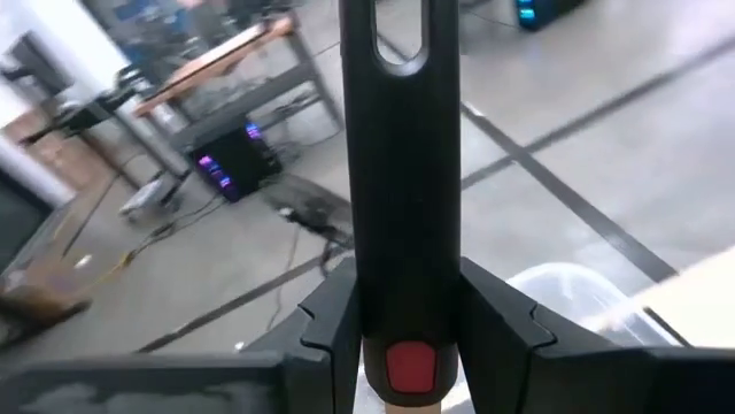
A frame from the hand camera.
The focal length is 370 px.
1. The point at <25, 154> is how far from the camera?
4.539 metres or so.
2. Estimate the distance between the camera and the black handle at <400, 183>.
0.080 metres or so.
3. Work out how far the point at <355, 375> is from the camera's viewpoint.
Around 0.085 metres.
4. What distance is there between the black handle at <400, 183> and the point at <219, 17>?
That's roughly 3.623 metres.
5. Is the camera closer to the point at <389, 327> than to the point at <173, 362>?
nope
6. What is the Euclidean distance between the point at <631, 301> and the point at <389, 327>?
That's roughly 0.342 metres.
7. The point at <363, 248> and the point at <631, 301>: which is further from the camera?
It would be the point at <631, 301>.
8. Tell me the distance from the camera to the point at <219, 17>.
The point at <219, 17> sits about 3.074 metres away.
